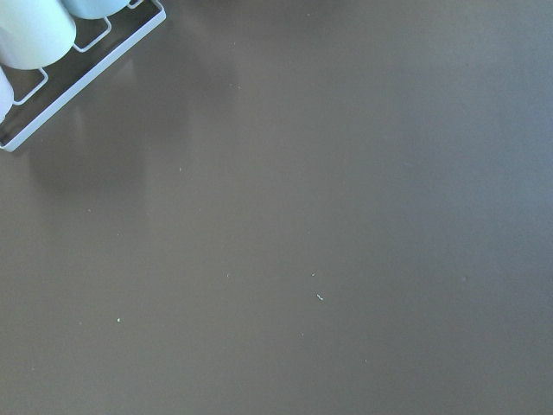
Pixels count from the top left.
- Please report the distance between the lens and the spot at pixel (315, 350).
A. 852 mm
B. 412 mm
- B
- Give me the range from the camera to the spot at pixel (540, 374).
A. 913 mm
B. 419 mm
- B
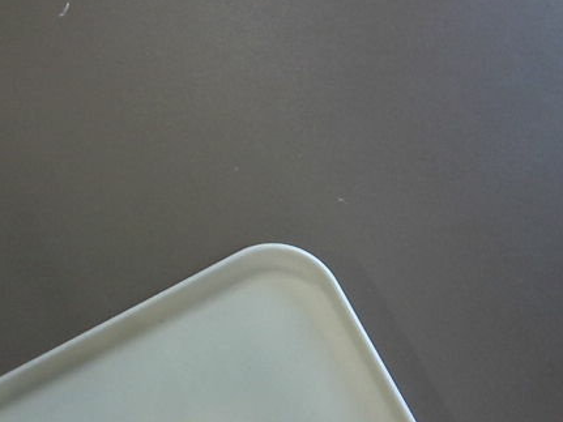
- Please report the distance between the lens and the spot at pixel (494, 272).
A. 1090 mm
B. 294 mm
C. 566 mm
- B
- Give me the range from the camera to the spot at pixel (30, 162).
A. 193 mm
B. 327 mm
- B
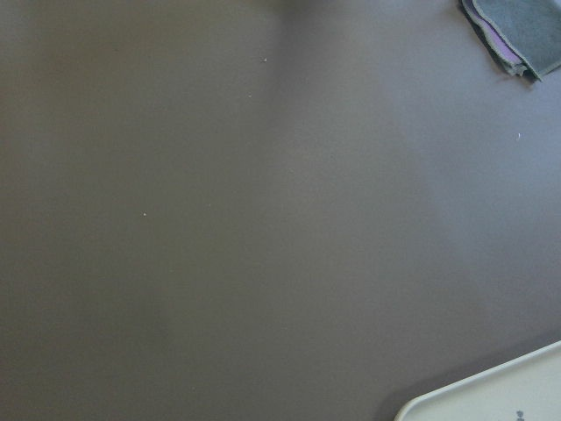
- Please report the distance between the lens and the spot at pixel (422, 229).
A. 355 mm
B. 124 mm
C. 73 mm
D. 210 mm
- A
- Give me the range from the camera to the spot at pixel (100, 374).
A. 270 mm
B. 147 mm
- A
